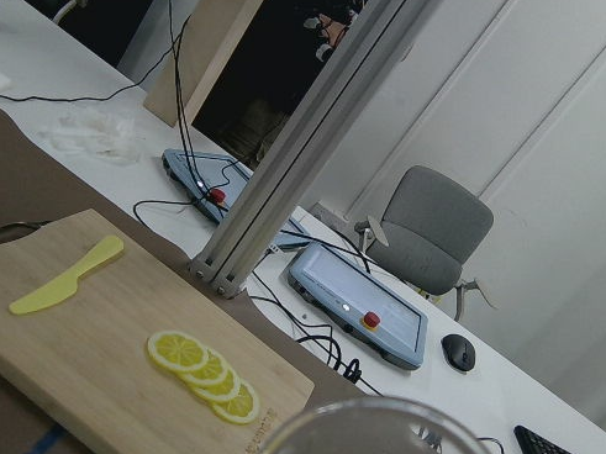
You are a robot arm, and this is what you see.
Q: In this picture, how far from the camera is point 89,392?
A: approx. 46.2 cm
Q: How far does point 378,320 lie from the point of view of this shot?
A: approx. 102.3 cm
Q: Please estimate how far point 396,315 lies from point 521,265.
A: approx. 161.0 cm
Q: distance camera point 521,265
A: approx. 254.7 cm
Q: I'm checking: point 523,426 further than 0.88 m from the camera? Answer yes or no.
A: yes
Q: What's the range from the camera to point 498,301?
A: approx. 262.2 cm
